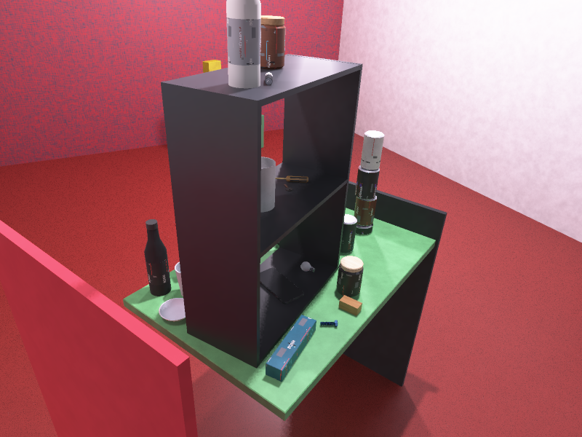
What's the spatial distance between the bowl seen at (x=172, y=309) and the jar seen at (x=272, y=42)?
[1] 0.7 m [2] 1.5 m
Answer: [1]
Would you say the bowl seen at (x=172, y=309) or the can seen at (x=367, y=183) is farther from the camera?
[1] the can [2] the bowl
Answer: [1]
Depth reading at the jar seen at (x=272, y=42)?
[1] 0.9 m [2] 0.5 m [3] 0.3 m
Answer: [1]
